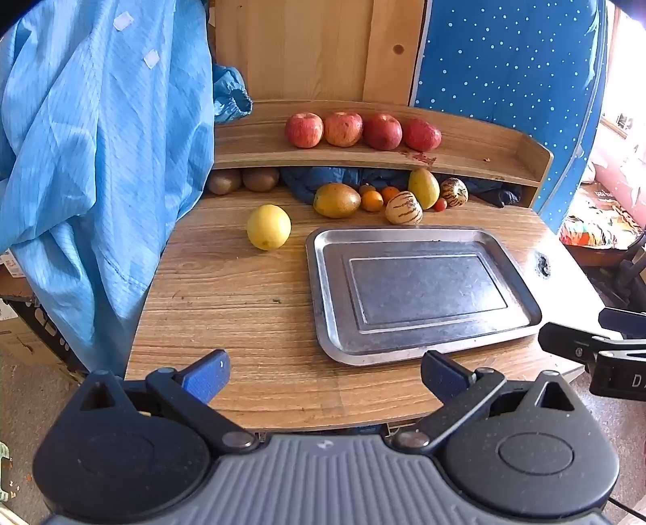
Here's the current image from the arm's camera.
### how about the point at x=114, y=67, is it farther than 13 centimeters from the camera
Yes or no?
Yes

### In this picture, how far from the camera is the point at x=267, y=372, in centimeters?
27.1 centimeters

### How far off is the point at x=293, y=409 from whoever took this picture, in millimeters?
249 millimeters

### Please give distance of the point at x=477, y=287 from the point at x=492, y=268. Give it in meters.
0.056 meters

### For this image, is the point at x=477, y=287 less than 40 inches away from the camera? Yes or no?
Yes

